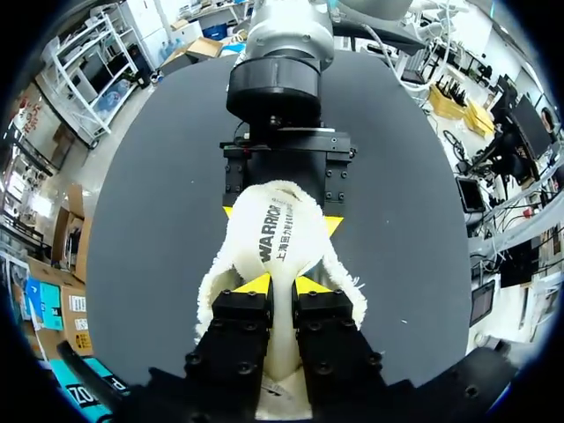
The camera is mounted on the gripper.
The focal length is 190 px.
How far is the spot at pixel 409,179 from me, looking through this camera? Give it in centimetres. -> 21.7 centimetres
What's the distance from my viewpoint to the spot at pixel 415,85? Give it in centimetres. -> 102.7 centimetres
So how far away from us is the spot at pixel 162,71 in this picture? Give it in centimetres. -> 76.6 centimetres
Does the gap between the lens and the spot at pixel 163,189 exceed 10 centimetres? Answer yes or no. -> Yes
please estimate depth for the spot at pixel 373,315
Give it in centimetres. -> 16.1 centimetres
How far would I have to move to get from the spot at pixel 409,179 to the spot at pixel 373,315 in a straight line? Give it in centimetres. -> 18.5 centimetres
